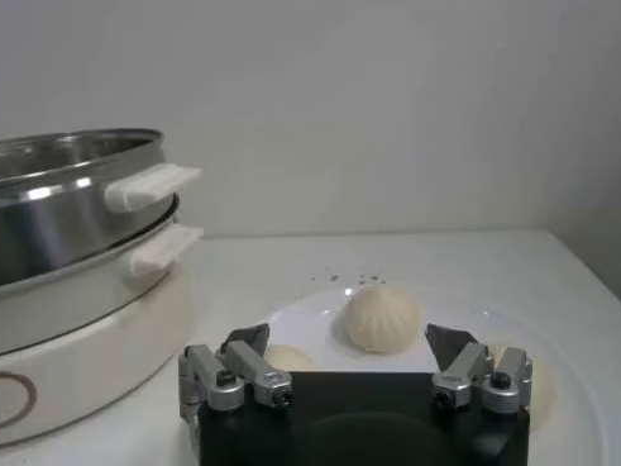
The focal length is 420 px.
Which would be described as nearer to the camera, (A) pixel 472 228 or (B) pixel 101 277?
(B) pixel 101 277

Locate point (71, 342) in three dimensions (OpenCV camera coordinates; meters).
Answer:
(-0.192, 0.088, 0.340)

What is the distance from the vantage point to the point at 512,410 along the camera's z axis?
139 mm

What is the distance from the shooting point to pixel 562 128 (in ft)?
1.891

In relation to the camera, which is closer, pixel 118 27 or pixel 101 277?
pixel 101 277

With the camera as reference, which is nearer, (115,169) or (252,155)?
(115,169)

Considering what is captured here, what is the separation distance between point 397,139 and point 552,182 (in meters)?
0.243

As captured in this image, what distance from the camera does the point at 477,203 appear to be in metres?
0.639

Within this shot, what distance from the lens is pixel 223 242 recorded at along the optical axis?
72.4 centimetres

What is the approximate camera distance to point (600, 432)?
0.294 meters

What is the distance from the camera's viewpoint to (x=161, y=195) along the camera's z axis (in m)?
0.332

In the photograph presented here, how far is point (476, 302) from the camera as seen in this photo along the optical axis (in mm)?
494

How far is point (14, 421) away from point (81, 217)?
7.02 inches

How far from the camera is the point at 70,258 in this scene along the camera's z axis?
1.046 ft

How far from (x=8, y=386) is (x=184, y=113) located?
17.99 inches

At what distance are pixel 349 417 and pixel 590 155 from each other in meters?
0.622

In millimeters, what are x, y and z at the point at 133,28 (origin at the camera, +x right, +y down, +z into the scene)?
(-264, -305, 629)
